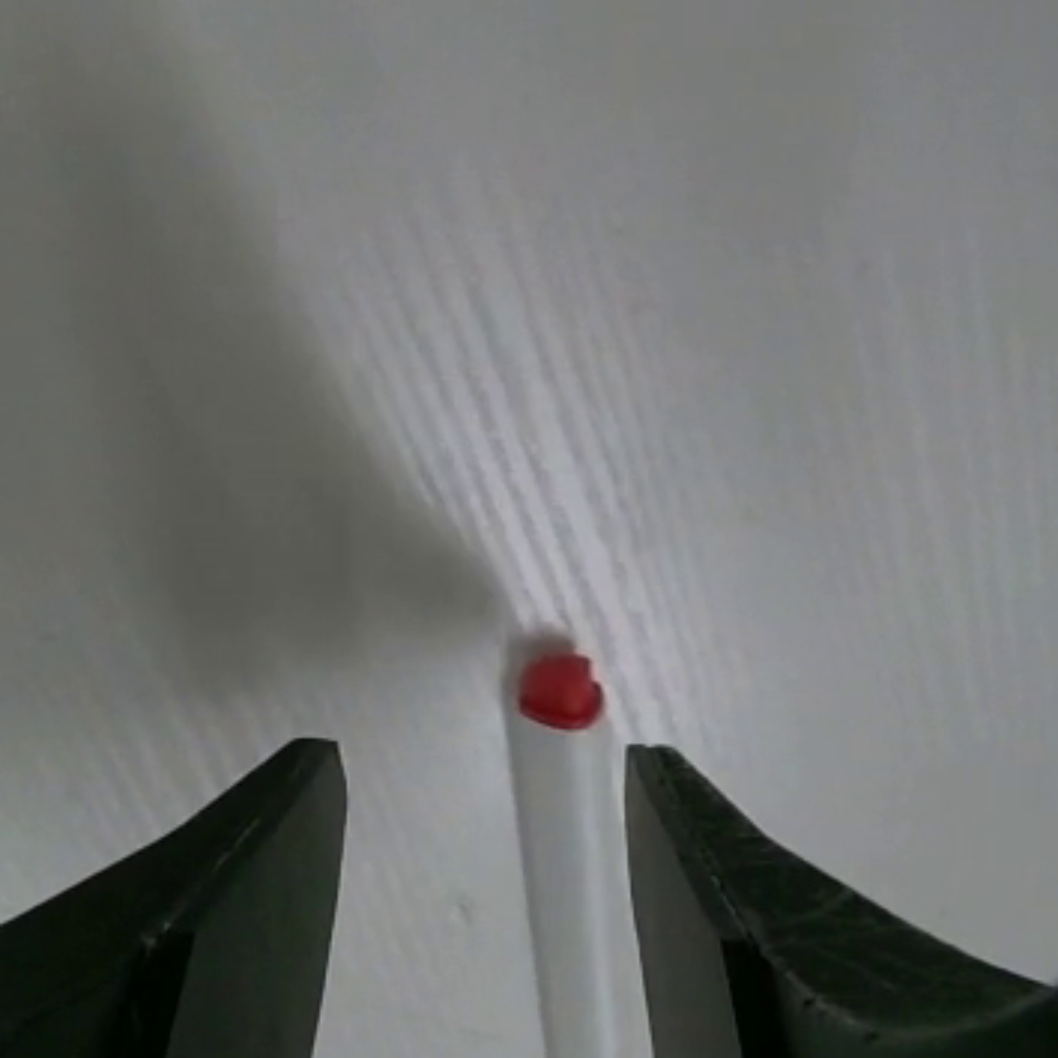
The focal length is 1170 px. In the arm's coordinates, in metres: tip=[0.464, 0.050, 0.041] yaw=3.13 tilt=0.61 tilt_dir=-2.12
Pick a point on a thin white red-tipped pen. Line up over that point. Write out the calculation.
Thin white red-tipped pen: at (560, 739)
Spot straight below the gripper: (433, 699)
Gap right in the picture ≈ 0.020 m
Gap up in the picture ≈ -0.010 m
Picture right, in the arm's axes = (cos(yaw), sin(yaw)) = (cos(3.13), sin(3.13)) = (-1.000, 0.012)
Picture up, in the arm's axes = (-sin(yaw), cos(yaw)) = (-0.012, -1.000)
Move = gap right × picture right + gap up × picture up = 0.020 × (-1.000, 0.012) + (-0.010) × (-0.012, -1.000) = (-0.020, 0.010) m
Target = tip + move = (0.464, 0.050) + (-0.020, 0.010) = (0.444, 0.060) m
Distance to move = √((-0.020)² + 0.010²) = 0.022 m
Lined up before the move (within 0.02 m)? 0.022 ≥ 0.02, so no
